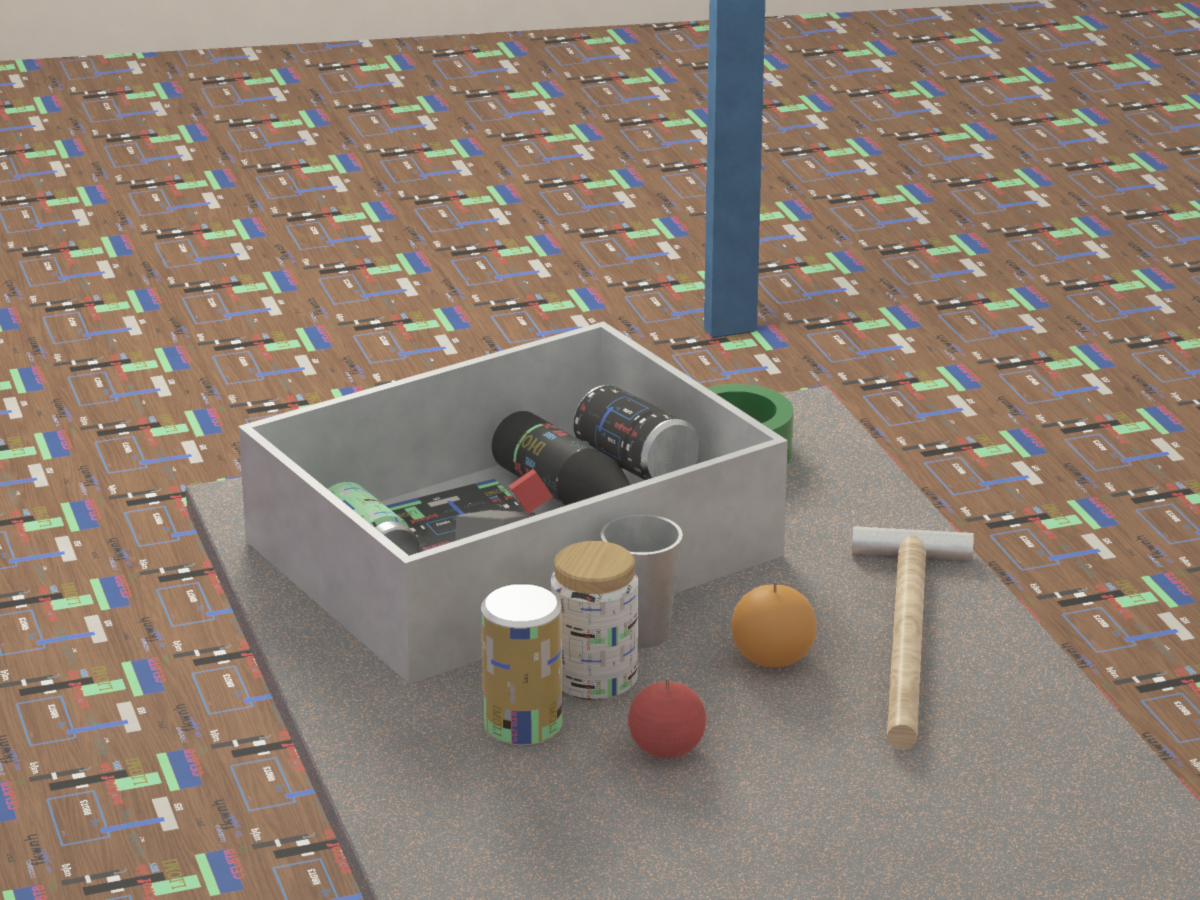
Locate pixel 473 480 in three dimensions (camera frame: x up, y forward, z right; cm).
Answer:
(-2.9, 298.7, -12.2)

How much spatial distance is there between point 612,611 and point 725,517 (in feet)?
0.781

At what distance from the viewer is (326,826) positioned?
368.4 cm

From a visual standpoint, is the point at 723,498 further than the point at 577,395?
No

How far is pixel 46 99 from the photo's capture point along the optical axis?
5759 millimetres

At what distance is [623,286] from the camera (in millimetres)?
5029

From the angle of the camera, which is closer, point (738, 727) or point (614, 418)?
point (738, 727)

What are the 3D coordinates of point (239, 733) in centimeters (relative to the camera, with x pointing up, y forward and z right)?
(-35.2, 386.2, -44.8)

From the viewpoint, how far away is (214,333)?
487.5cm

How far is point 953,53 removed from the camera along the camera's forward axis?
5.969 m

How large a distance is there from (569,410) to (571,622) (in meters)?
0.467

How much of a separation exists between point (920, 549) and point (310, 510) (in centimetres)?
55.5

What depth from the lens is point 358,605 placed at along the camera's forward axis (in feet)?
8.907

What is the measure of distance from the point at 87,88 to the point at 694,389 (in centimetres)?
314.9

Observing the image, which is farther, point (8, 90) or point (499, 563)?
point (8, 90)

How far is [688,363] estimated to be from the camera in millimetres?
4780

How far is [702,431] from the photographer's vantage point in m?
2.911
